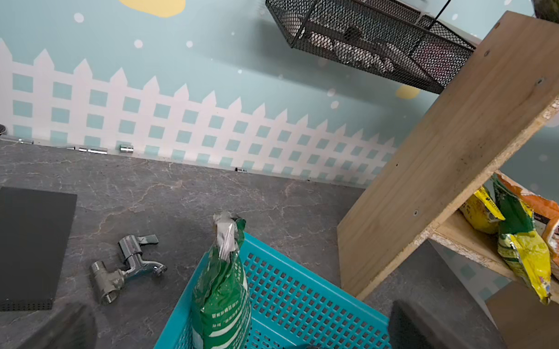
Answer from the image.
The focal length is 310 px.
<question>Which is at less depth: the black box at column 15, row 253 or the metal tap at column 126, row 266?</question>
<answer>the black box</answer>
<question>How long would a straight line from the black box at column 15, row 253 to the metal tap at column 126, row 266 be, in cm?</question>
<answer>13.8 cm</answer>
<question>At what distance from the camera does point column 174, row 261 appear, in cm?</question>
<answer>48.4 cm</answer>
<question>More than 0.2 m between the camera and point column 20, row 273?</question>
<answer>yes</answer>
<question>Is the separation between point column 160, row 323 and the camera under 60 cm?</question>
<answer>yes</answer>
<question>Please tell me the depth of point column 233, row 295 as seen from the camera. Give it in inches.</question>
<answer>12.6 in</answer>
